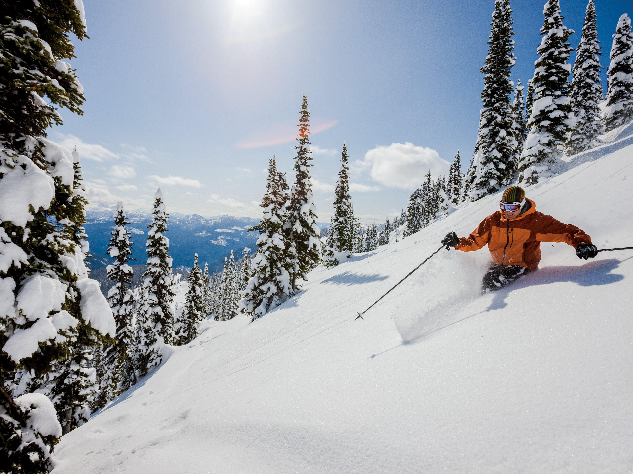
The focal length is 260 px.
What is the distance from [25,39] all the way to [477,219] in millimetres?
17975

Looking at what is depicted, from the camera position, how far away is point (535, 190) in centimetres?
1359

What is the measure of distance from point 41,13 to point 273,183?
14447mm

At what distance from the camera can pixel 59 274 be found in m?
4.28

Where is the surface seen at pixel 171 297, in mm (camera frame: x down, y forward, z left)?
(4989, 20922, 11934)

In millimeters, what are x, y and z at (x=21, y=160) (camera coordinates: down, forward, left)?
(-1130, 3746, 4360)

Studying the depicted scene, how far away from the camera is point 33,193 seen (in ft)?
12.0

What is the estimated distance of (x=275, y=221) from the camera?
18142mm

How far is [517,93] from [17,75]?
49.8 m

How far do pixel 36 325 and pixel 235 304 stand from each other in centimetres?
5794

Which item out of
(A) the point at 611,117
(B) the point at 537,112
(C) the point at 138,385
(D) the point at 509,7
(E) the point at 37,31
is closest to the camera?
(E) the point at 37,31

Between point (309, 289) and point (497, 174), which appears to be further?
point (497, 174)

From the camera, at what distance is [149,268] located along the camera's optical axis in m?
19.4

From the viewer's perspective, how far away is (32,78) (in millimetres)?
3969

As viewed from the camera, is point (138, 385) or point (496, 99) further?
point (496, 99)

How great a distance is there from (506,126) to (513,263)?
24.5 m

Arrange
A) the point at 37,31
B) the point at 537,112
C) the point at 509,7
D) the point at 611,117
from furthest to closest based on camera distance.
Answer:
the point at 611,117
the point at 509,7
the point at 537,112
the point at 37,31

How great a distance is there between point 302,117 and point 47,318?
68.7ft

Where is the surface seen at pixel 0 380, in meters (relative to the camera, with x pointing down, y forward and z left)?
(2.42, 4.28, 5.32)

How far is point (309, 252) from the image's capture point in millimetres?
21231

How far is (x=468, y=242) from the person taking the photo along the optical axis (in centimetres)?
515

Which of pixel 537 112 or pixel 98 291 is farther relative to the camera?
pixel 537 112

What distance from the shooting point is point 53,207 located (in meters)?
4.45
